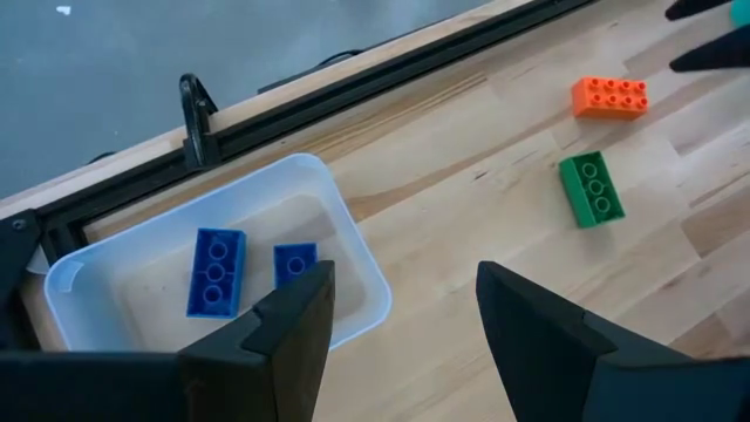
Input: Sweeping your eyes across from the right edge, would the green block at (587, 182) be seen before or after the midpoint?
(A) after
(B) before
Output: B
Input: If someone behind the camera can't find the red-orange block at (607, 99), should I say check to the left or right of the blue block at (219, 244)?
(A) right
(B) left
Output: A
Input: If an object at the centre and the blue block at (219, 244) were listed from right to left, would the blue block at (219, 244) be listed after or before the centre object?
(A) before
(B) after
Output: B
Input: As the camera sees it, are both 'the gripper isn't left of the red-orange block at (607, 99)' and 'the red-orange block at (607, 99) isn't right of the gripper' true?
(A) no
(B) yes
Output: A
